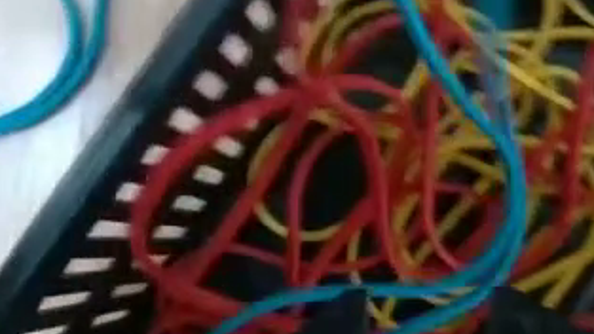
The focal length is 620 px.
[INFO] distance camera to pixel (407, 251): 128 millimeters
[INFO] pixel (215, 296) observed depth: 122 millimeters
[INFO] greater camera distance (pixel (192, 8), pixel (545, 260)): Pixel (545, 260)
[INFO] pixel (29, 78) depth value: 143 millimeters
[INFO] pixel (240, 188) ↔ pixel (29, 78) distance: 53 millimeters
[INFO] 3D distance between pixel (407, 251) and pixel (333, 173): 23 millimeters
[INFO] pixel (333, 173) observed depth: 133 millimeters
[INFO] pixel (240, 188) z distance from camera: 129 millimeters
